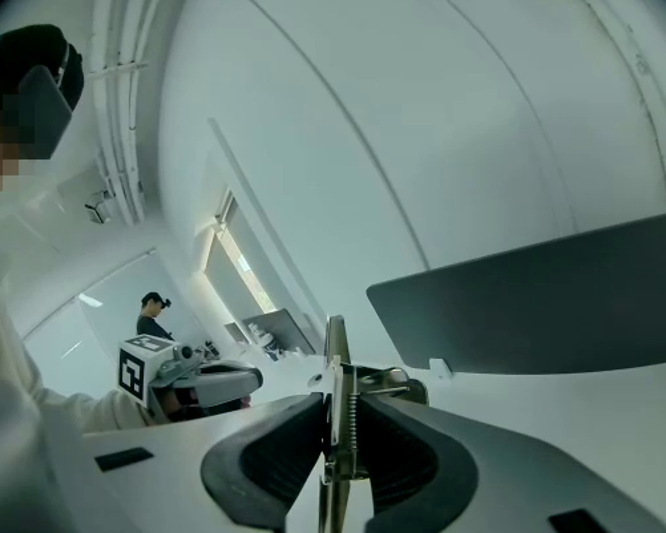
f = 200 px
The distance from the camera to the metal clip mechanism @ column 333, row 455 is 7.6 centimeters.
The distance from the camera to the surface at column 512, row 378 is 27.0 centimeters.
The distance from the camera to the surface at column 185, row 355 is 22.6 centimeters.
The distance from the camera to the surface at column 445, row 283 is 30.7 centimeters.
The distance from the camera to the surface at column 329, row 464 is 7.2 centimeters.
